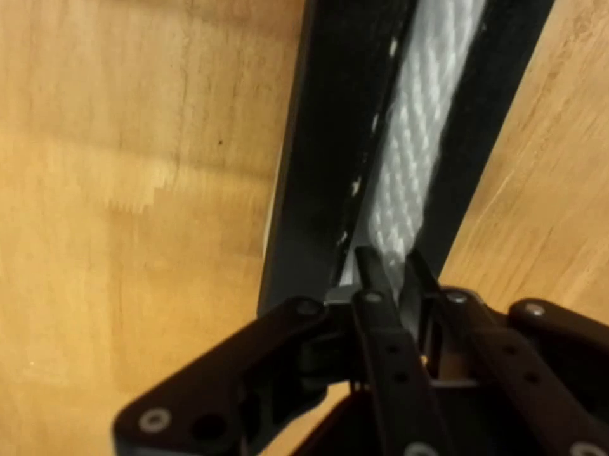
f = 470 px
Operator: How far back from the lens is pixel (478, 266)? Give it in cm. A rough figure will do.
Robot: Roughly 24 centimetres.
Operator: What distance separates the bar located at (335, 114) from pixel (229, 156)? Give it in cm. A rough figure will do.
Robot: Looks like 9 centimetres.
Operator: What distance separates the bar located at (335, 114) from the camera? Give it in cm. A rough figure will do.
Robot: I'd estimate 13 centimetres.
Operator: I need to know which is nearer the camera, pixel (235, 212) or pixel (151, 43).
Robot: Pixel (151, 43), it seems.
Operator: Depth reading at pixel (456, 56)? Give it in cm. A rough figure will do.
Robot: Close to 12 centimetres.
